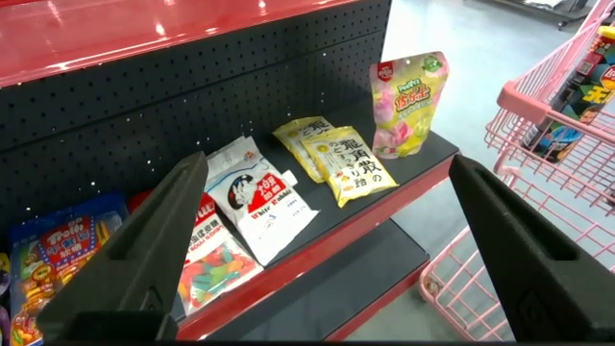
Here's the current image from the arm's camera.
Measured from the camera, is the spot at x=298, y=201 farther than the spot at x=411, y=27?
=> No
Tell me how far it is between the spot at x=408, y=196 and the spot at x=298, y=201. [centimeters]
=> 23
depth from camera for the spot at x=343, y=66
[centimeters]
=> 71
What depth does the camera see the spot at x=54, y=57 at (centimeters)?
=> 17
